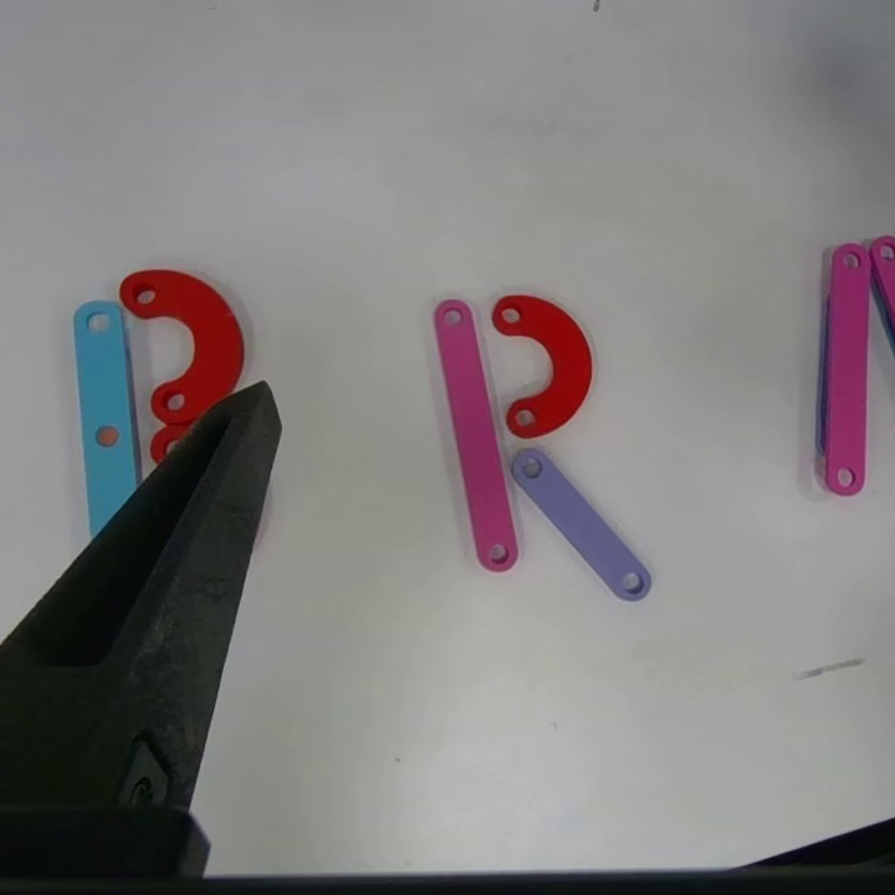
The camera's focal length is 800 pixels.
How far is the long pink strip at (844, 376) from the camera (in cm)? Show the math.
True span: about 13.2 cm
Edges: (842, 495), (848, 244)
Apparent span = sqrt((848 - 842)^2 + (495 - 244)^2) = 251 px
Depth = focal length * true span / apparent span = 800 * 13.2 / 251 = 42.1 cm
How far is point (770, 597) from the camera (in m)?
0.386
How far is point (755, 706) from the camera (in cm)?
37.6
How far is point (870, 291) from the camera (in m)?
0.421
